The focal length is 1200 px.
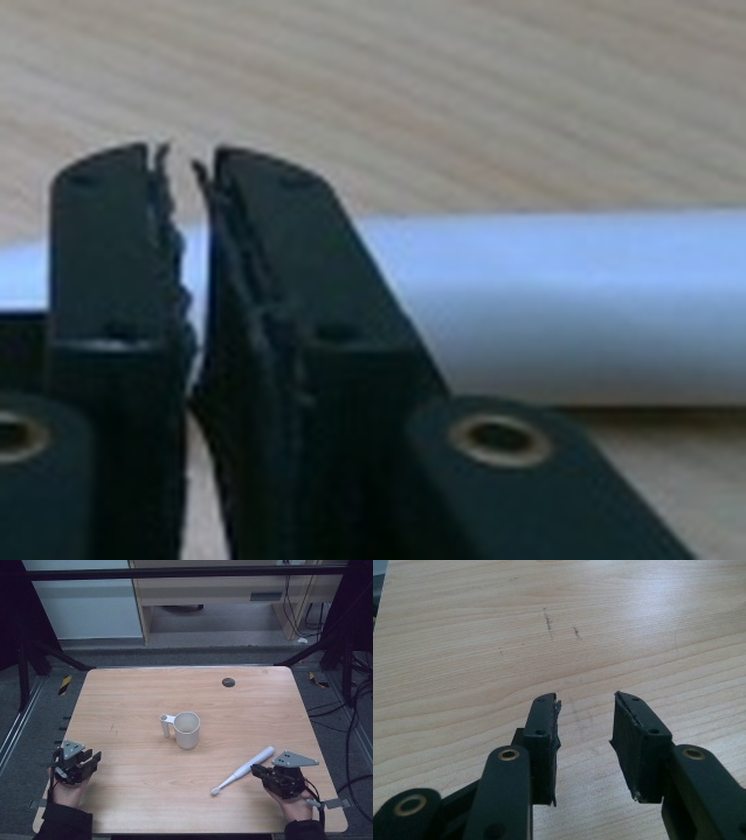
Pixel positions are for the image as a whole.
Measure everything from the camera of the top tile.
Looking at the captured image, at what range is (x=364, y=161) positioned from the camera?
0.19 m

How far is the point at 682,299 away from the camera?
161 millimetres

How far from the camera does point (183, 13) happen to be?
206 millimetres

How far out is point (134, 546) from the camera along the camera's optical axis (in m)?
0.08

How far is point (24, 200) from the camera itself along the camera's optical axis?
18.4cm

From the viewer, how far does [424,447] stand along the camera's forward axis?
7.2 centimetres

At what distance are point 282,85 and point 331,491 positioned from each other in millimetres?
131

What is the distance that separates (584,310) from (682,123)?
5.4cm

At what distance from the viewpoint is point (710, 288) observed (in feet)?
0.53

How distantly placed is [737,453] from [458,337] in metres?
0.04

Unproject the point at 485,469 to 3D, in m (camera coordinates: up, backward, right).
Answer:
(-0.010, -0.071, 0.006)

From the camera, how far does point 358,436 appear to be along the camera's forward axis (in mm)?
78

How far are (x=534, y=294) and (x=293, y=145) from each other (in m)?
0.05

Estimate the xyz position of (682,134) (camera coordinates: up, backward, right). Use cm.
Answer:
(2.3, -20.1, 4.6)

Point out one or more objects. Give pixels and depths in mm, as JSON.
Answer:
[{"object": "toothbrush", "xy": [698, 310], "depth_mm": 161}]
